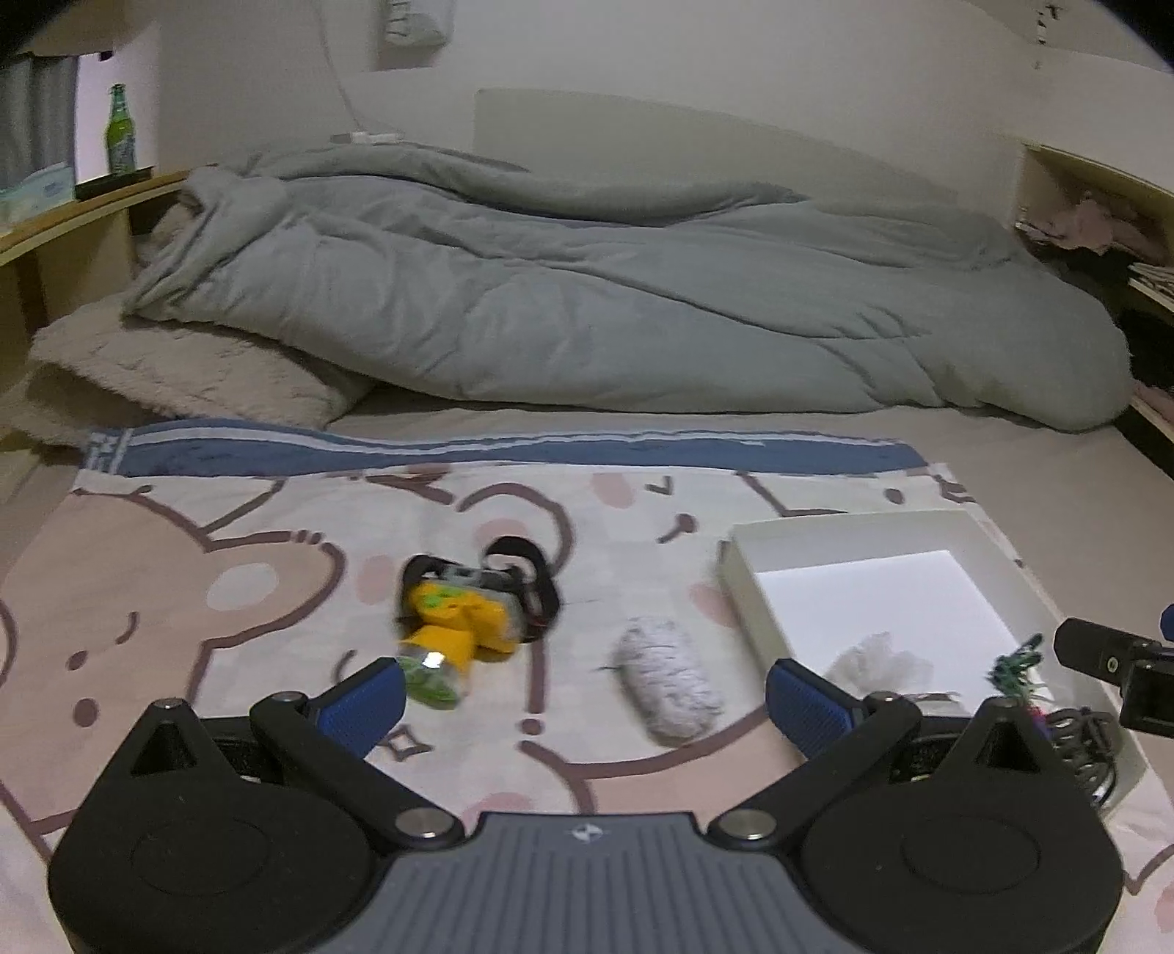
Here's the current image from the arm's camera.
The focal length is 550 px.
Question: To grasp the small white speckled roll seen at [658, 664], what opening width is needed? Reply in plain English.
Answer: Side to side, the width of the small white speckled roll seen at [658, 664] is about 4.6cm.

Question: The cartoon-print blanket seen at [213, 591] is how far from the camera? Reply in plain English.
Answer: The depth of the cartoon-print blanket seen at [213, 591] is 36.8cm.

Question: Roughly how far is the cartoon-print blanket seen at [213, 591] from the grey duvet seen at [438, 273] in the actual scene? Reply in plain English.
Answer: The Euclidean distance from the cartoon-print blanket seen at [213, 591] to the grey duvet seen at [438, 273] measures 44.0cm.

